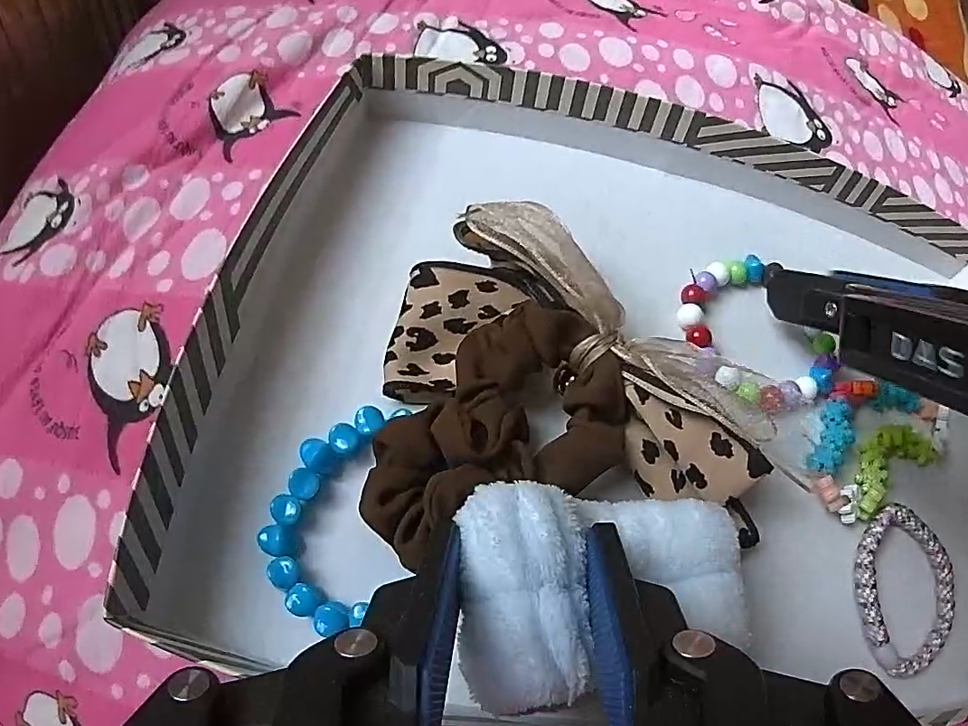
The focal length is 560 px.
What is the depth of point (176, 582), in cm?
12.4
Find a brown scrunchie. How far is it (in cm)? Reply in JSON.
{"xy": [466, 439], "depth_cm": 13.8}
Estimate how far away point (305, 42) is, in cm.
22.9
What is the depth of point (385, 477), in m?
0.138
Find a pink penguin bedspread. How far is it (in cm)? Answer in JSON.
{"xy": [130, 191], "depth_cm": 18.3}
